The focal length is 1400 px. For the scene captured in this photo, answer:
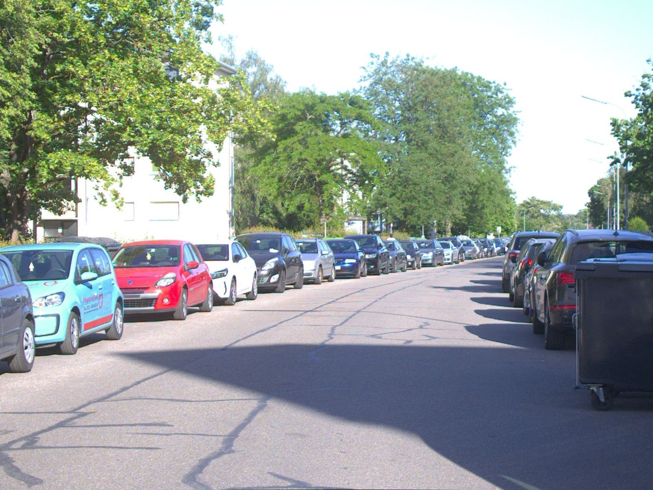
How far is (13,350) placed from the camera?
591 inches

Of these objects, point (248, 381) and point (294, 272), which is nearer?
point (248, 381)

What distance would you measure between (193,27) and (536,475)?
126 feet

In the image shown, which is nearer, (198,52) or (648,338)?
(648,338)

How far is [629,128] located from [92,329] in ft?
97.7

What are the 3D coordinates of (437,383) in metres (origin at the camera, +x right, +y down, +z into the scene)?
(1.16, 1.44, 14.60)

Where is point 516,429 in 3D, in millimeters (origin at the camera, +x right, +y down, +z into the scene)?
(1516, 1465, 11178)

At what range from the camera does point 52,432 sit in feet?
36.6

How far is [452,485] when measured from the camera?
868 centimetres

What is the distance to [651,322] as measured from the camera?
12.0m

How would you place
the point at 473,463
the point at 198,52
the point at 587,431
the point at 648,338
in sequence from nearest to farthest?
the point at 473,463, the point at 587,431, the point at 648,338, the point at 198,52

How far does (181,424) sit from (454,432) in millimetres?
2229

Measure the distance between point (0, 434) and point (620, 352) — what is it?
524cm

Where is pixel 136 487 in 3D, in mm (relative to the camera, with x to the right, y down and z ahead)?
(-1158, 1464, 8514)

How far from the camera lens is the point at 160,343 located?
20.3 metres

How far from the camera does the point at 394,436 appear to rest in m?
10.9

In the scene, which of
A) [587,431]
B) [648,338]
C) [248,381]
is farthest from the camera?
[248,381]

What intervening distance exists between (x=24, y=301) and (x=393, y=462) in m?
7.20

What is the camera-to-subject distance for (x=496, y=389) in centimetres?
1423

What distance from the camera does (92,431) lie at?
36.7ft

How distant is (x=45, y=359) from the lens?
16161mm

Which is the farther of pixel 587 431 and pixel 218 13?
pixel 218 13

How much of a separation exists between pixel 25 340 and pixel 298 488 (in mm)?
7719
